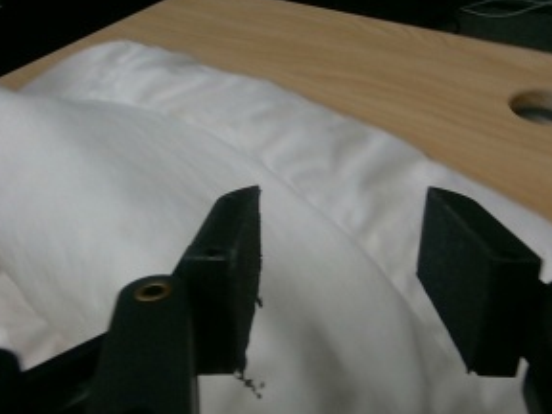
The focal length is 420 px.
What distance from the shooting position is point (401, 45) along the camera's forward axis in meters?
0.43

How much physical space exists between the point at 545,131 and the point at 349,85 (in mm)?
170

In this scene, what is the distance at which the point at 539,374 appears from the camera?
6.5 centimetres

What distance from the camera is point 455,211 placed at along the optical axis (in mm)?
85

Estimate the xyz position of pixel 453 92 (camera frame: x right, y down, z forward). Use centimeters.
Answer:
(15.5, -10.0, 35.3)

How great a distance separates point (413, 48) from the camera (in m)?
0.42

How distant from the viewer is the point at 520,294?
2.70 inches

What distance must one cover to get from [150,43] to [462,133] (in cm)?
40.1

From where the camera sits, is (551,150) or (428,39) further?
(428,39)

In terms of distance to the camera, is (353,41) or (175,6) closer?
(353,41)

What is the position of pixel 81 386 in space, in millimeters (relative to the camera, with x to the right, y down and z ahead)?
(-29, 27, 64)

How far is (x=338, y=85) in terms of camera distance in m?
0.39

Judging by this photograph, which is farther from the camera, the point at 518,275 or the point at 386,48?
the point at 386,48

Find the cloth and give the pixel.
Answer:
(85,183)

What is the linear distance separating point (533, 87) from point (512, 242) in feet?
1.11

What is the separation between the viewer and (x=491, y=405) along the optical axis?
17.6 cm

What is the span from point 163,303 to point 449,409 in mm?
164

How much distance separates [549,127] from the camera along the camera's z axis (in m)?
0.30
